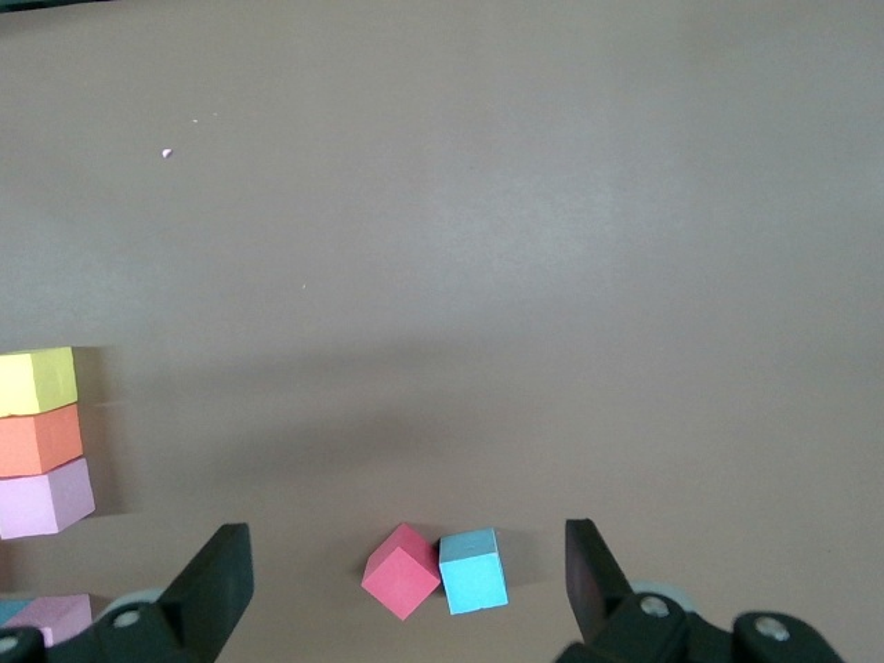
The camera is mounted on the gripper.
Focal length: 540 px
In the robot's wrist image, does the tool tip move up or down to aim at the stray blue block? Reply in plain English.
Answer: For pointing at the stray blue block, the required shift in the wrist image is down.
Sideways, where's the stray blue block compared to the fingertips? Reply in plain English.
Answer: The left-right offset of the stray blue block with respect to the end effector is 44 mm to the right.
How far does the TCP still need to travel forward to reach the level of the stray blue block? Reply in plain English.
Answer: To be level with the stray blue block, the gripper must still advance 365 mm.
